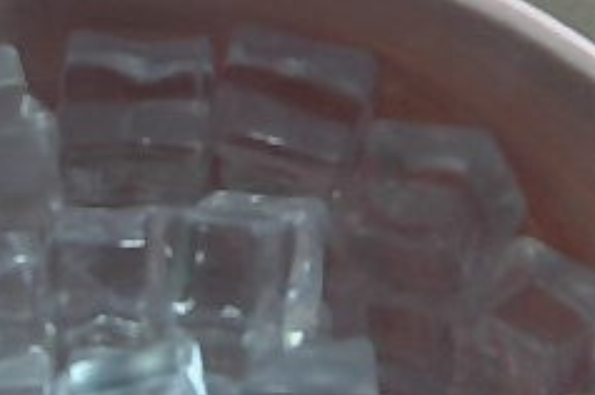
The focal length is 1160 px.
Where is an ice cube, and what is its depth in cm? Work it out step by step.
Position in the image: (291, 103)
Opposite edges: (271, 190), (307, 41)
Size in pixels = √((307 - 271)² + (190 - 41)²) = 153 px
Actual size ≈ 2.4 cm
Depth = focal length · actual size / size in pixels = 1160 · 2.4 / 153 = 18.2 cm
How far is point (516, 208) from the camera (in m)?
0.178
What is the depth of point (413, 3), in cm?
13.6
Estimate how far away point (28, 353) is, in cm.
17.4
